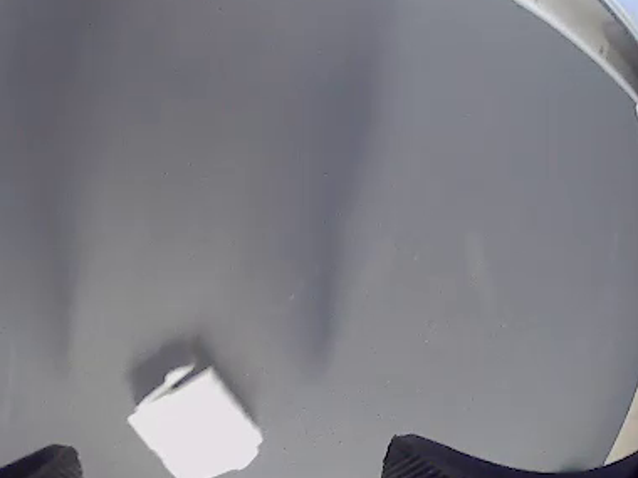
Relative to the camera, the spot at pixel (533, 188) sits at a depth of 134 millimeters.
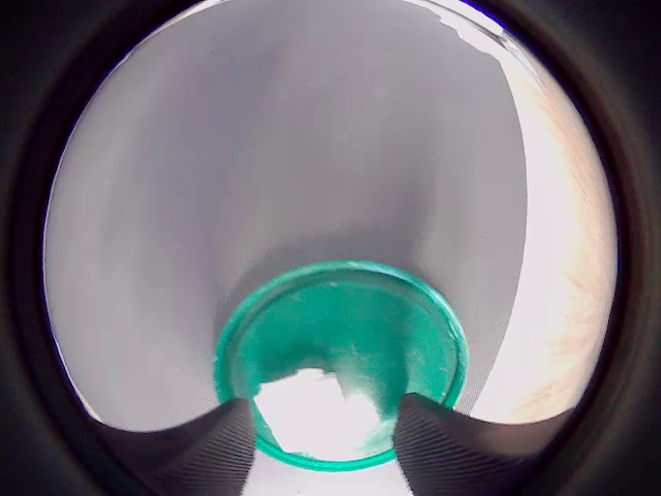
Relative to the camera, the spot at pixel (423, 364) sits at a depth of 86 millimeters.
